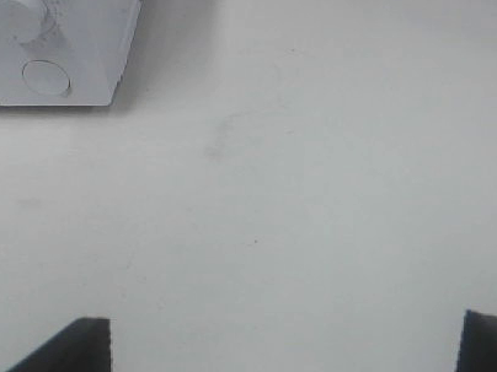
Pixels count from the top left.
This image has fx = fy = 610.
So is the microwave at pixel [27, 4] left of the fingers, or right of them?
I'm going with left.
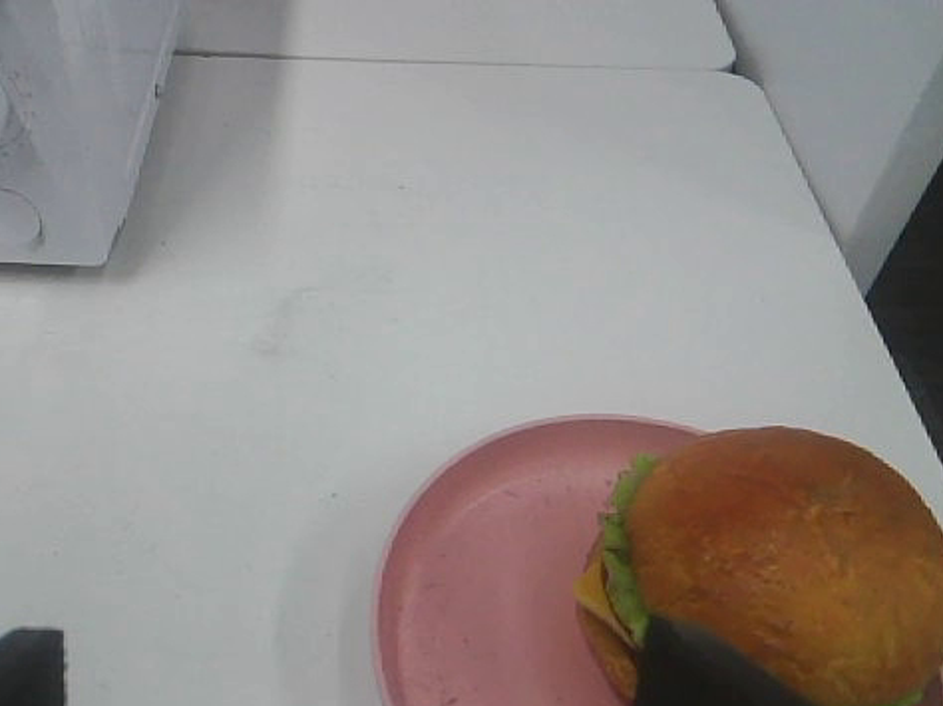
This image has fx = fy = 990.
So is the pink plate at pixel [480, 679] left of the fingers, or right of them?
I'm going with right.
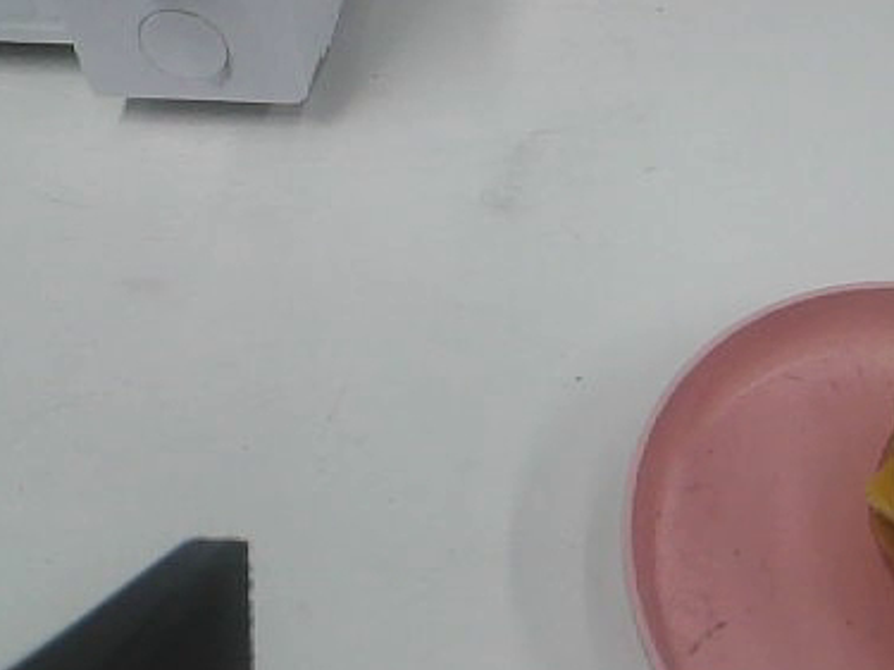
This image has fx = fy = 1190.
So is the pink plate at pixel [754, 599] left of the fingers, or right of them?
I'm going with right.
